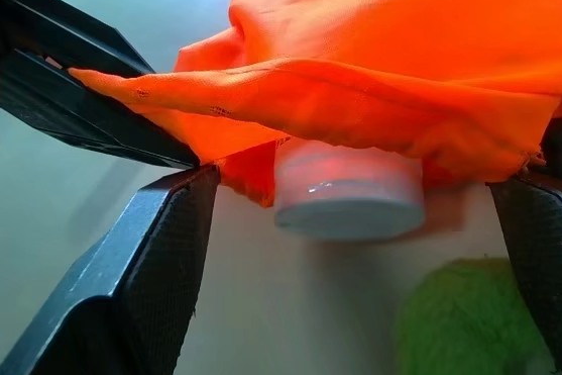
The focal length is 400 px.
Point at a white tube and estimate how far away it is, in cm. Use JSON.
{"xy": [348, 200], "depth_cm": 8.2}
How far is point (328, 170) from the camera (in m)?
0.084
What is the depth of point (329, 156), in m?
0.085
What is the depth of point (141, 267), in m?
0.062
